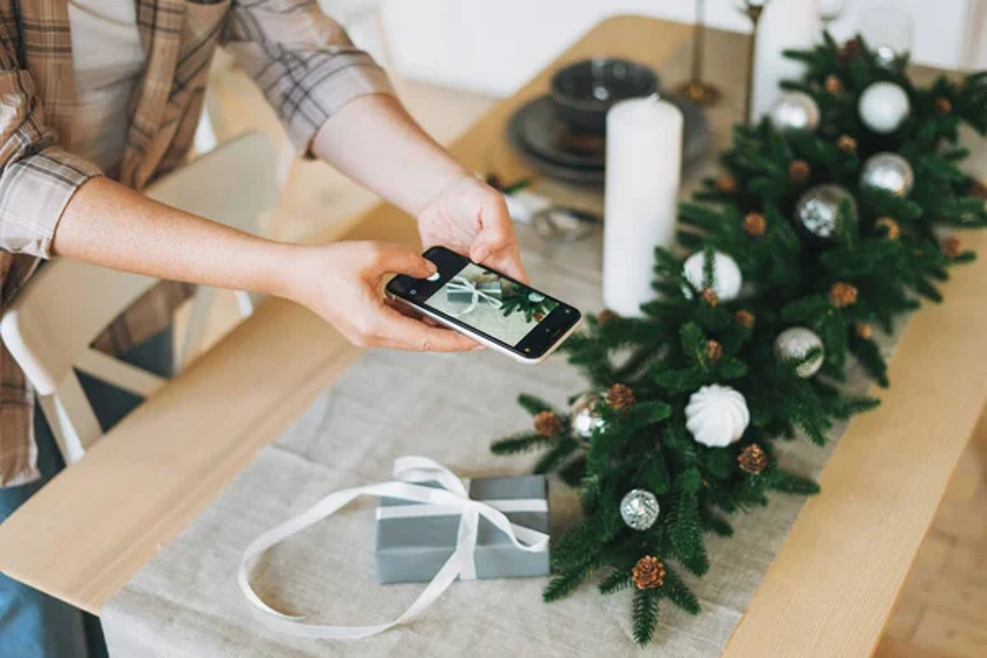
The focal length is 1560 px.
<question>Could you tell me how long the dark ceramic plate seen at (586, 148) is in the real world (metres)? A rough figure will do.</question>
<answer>It measures roughly 0.2 m.</answer>
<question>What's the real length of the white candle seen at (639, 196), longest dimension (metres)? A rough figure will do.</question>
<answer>It's about 0.2 m long.</answer>
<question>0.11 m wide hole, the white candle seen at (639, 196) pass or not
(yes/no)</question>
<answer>yes</answer>
